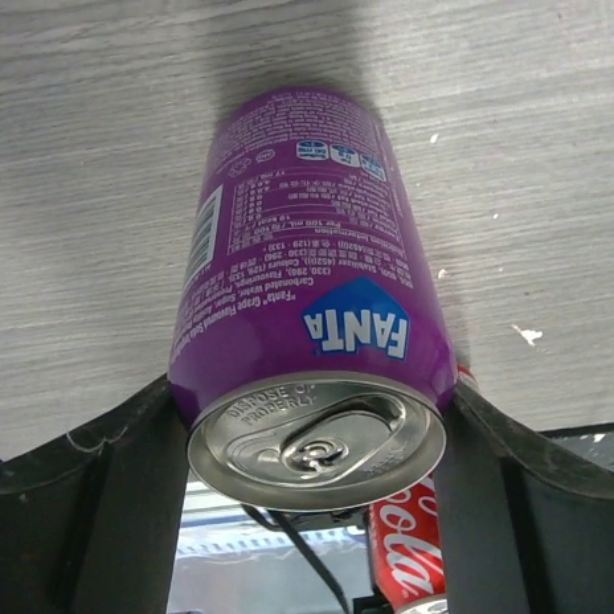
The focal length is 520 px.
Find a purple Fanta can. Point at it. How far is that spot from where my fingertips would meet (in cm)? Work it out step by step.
Where the fingertips would meet: pixel (308, 378), depth ~ 14.9 cm
Purple Fanta can: pixel (311, 360), depth ~ 9.9 cm
Ahead = object depth - fingertip depth = 9.9 - 14.9 = -5.0 cm
Right of the fingertips ~ 0.1 cm
Down from the fingertips ~ -0.9 cm
Total distance = sqrt(ahead**2 + right**2 + down**2) = sqrt((-5.0)**2 + 0.1**2 + (-0.9)**2) = 5.1 cm
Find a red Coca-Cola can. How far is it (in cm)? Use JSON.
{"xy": [405, 555], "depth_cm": 32.0}
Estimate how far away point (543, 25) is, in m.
0.154
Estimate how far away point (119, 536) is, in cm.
8.8
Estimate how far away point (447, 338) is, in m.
0.122
